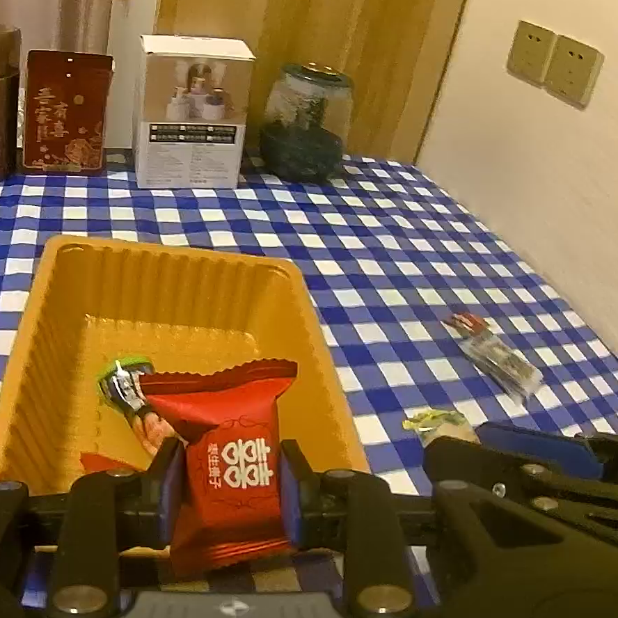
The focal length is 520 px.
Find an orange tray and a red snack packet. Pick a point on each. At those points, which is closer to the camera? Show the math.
Orange tray: at (190, 309), depth ≈ 45.1 cm
Red snack packet: at (225, 416), depth ≈ 14.4 cm
Compare the depths: 14.4 < 45.1
Closer to the camera: red snack packet
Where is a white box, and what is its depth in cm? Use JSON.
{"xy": [194, 83], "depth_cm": 57.6}
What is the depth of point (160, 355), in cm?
42.4
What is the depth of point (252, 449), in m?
0.139
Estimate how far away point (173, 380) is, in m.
0.151
